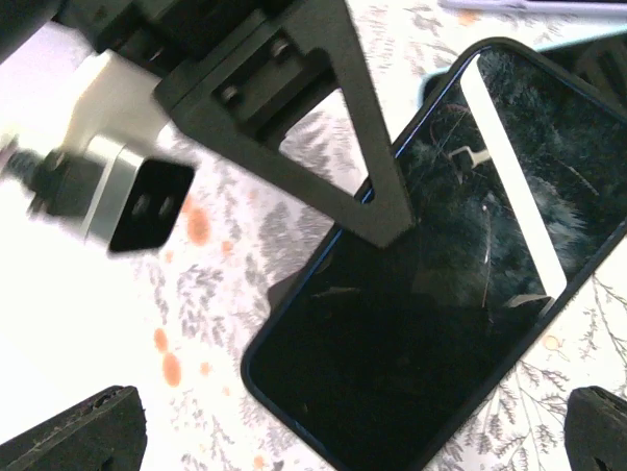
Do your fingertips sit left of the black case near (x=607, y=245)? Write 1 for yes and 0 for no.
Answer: 1
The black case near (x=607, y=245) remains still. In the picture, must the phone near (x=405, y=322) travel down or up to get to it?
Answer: up
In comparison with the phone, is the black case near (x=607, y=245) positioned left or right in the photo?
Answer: right
